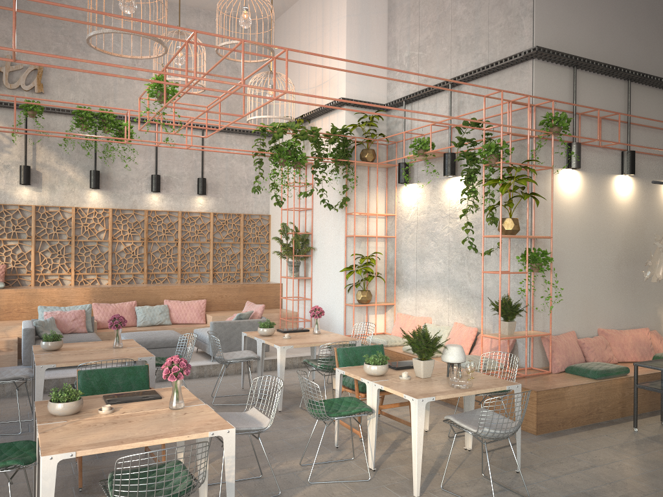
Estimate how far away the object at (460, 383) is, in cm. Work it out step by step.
Opposite edges: (448, 382), (472, 383)
Actual size: about 21.8 cm
Size in pixels = sqrt((472 - 448)^2 + (383 - 382)^2) = 24 px
Focal length: about 570 px
Depth = focal length * actual size / size in pixels = 570 * 21.8 / 24 = 517.8 cm
